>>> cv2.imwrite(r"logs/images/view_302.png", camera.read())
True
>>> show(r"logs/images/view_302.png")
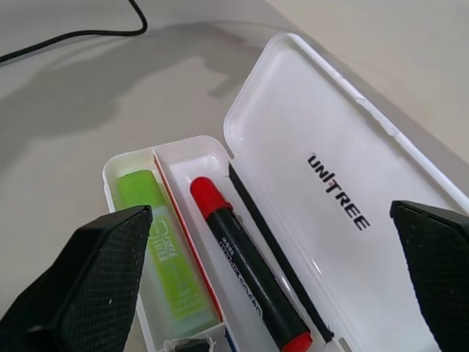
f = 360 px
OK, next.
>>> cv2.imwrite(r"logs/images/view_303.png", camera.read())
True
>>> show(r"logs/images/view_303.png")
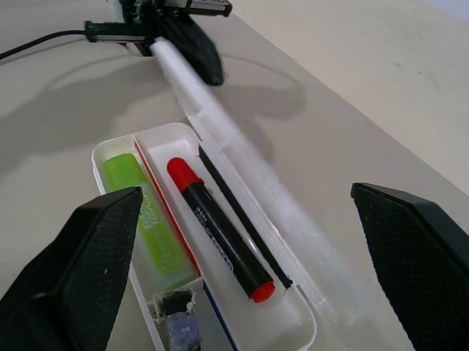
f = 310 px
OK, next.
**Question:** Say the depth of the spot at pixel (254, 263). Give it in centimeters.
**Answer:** 20.1

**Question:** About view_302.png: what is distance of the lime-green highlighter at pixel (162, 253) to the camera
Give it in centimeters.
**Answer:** 20.4

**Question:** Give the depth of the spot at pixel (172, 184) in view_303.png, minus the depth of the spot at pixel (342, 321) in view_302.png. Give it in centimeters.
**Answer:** 6.2

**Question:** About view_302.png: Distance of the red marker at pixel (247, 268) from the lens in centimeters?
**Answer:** 20.0

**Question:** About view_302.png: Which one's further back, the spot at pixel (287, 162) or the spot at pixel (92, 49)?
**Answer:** spot at pixel (92, 49)

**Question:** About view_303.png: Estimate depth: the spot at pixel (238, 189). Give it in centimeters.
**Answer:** 24.4

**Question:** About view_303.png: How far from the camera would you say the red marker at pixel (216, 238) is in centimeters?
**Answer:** 21.2

